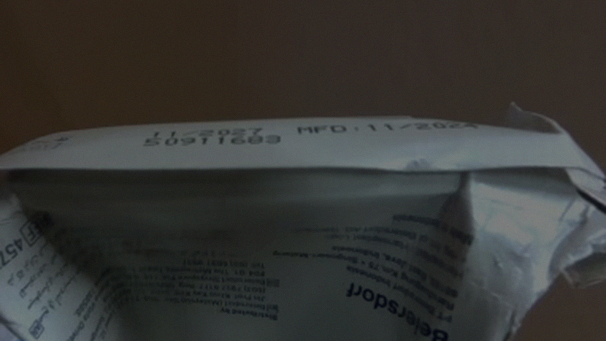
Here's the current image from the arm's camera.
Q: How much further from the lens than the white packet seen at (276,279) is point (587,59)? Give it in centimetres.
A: 12.0 centimeters
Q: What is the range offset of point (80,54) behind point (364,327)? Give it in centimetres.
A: 12.5 centimeters
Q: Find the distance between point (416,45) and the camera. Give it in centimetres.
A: 18.8 centimeters
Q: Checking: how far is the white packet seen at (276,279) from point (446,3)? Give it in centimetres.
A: 14.4 centimeters
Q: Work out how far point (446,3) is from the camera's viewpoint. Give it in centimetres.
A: 18.1 centimeters
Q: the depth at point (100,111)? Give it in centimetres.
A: 20.4 centimeters
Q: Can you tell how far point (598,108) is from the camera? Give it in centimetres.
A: 19.6 centimeters
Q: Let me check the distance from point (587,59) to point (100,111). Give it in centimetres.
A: 18.4 centimeters
